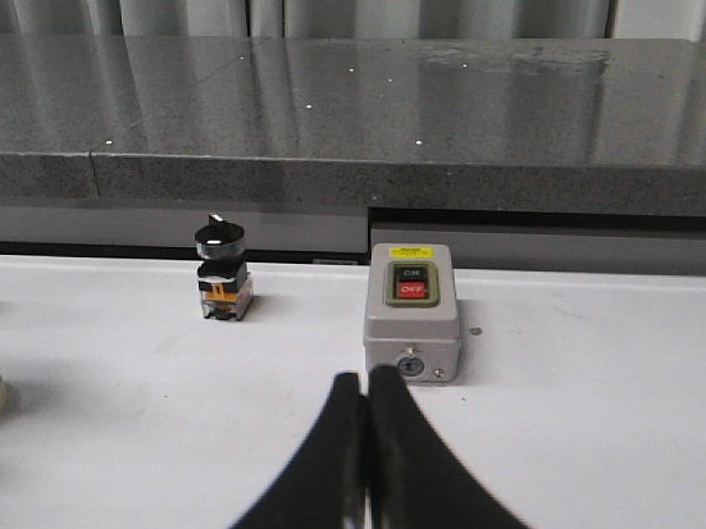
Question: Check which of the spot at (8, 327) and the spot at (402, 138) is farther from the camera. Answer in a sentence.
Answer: As for the spot at (8, 327) and the spot at (402, 138), the farther away is the spot at (402, 138).

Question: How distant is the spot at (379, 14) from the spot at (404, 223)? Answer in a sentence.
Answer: The spot at (379, 14) lies at a distance from the spot at (404, 223) of about 660 millimeters.

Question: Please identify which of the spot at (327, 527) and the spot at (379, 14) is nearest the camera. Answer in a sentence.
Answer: Of the spot at (327, 527) and the spot at (379, 14), the camera is closer to the spot at (327, 527).

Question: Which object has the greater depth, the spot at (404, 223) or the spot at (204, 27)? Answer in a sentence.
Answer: Of the pair the spot at (404, 223) and the spot at (204, 27), the one farther out is the spot at (204, 27).

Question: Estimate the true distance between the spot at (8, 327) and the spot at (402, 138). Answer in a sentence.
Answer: The distance from the spot at (8, 327) to the spot at (402, 138) is 339 millimeters.

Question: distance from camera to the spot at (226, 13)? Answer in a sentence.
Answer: The spot at (226, 13) has a depth from the camera of 1030 millimeters.

